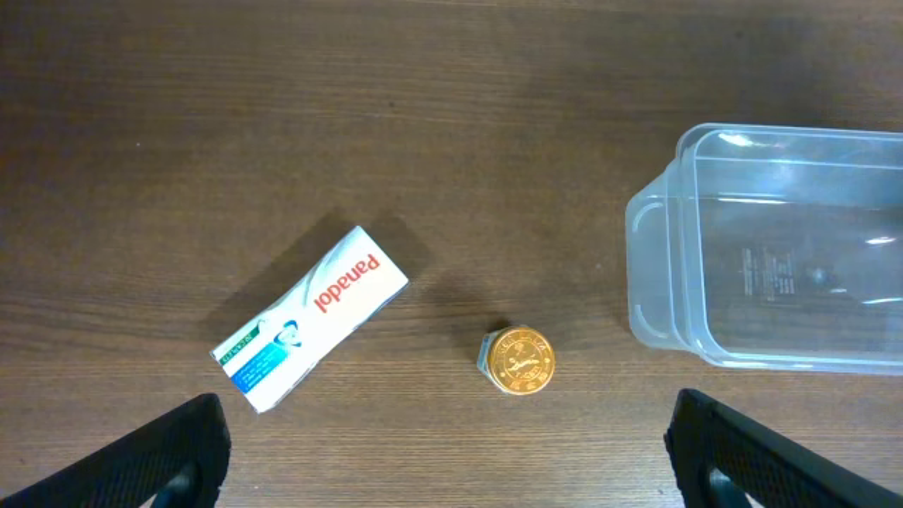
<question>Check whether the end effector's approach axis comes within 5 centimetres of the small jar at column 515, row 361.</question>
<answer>No</answer>
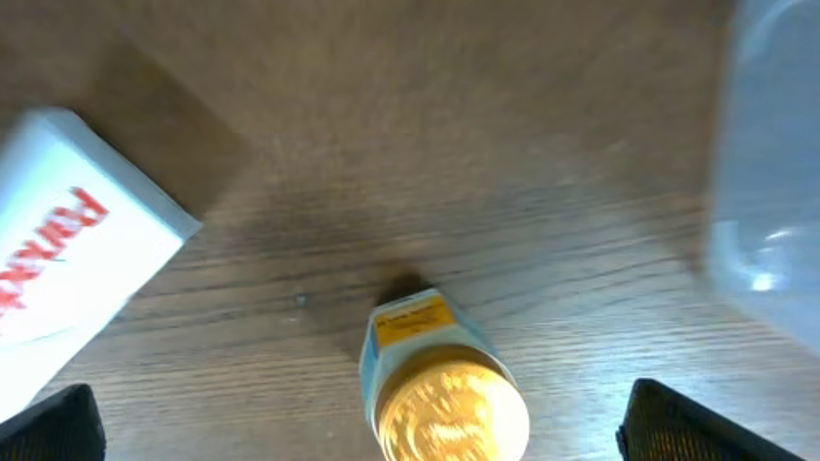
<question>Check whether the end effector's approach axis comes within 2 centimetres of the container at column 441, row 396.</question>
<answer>No</answer>
